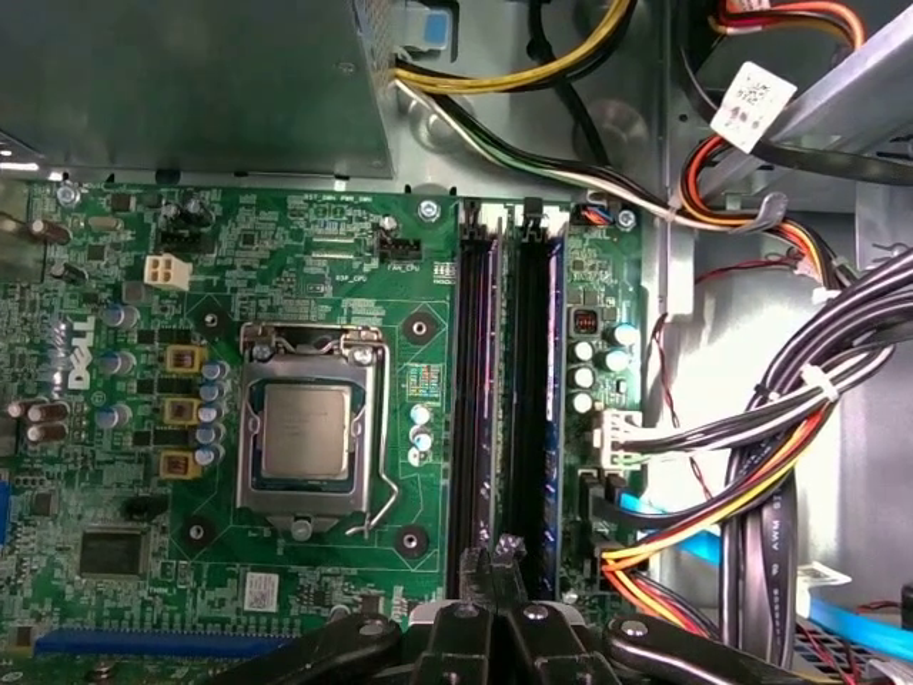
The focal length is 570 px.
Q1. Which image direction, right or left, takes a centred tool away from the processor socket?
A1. Right

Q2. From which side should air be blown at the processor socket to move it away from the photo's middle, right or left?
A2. Right

